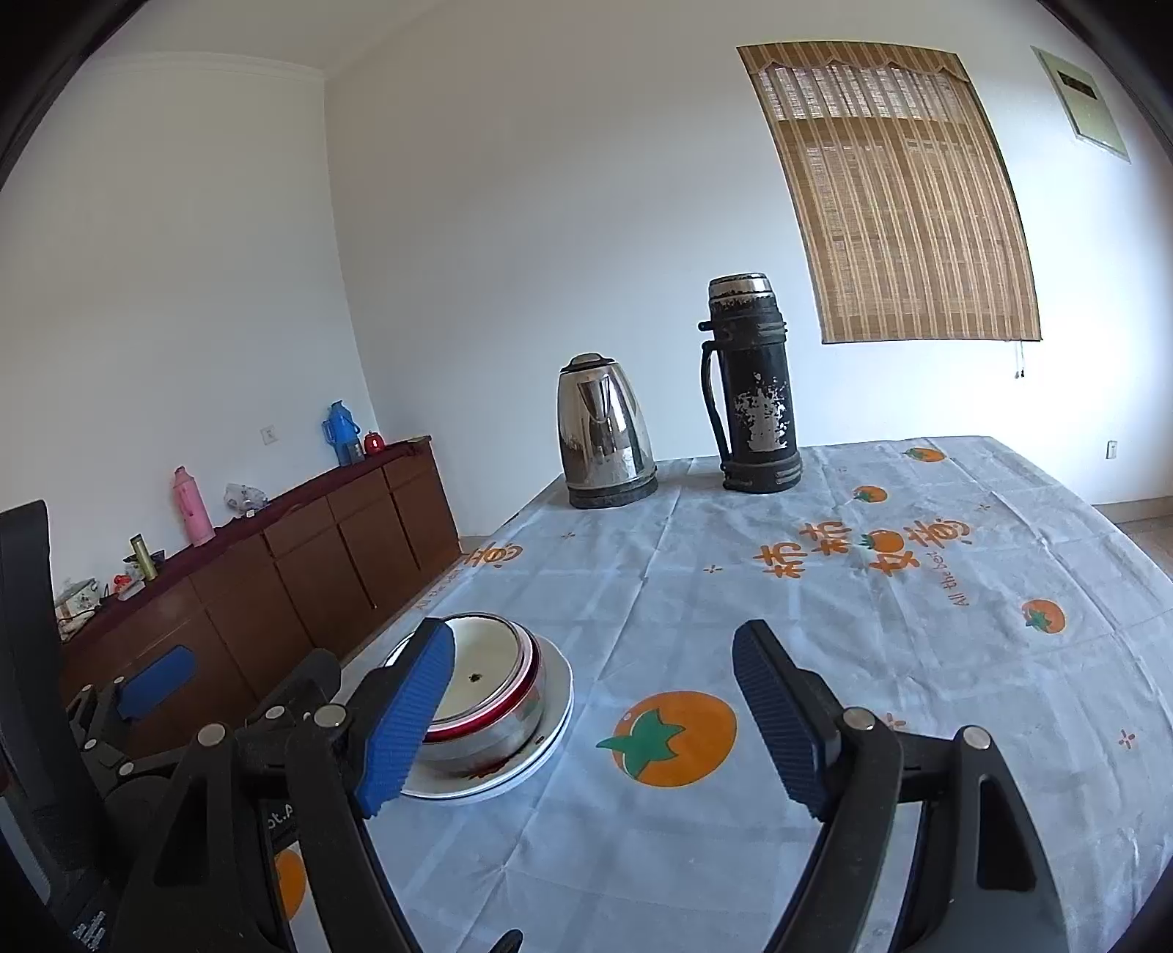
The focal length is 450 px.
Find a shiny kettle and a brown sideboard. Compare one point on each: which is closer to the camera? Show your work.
Shiny kettle: pixel (608, 465), depth ≈ 73.9 cm
Brown sideboard: pixel (320, 570), depth ≈ 181.1 cm
Compare the depths: 73.9 < 181.1
Answer: shiny kettle
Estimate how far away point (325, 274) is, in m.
2.203
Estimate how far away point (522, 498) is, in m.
2.483
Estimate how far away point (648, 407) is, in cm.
202.1
